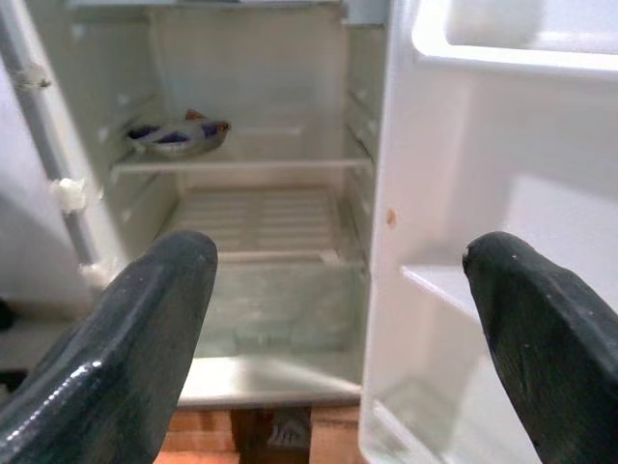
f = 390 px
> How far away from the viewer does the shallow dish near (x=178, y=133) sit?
About 58.6 cm.
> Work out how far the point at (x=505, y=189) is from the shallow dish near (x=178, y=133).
About 45.8 cm.
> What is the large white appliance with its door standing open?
It is a refrigerator.
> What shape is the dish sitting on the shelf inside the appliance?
The dish is round and shallow.
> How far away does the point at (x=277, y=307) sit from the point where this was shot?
About 70.0 cm.
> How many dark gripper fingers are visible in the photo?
Two
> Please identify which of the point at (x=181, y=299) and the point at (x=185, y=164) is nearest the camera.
The point at (x=181, y=299).
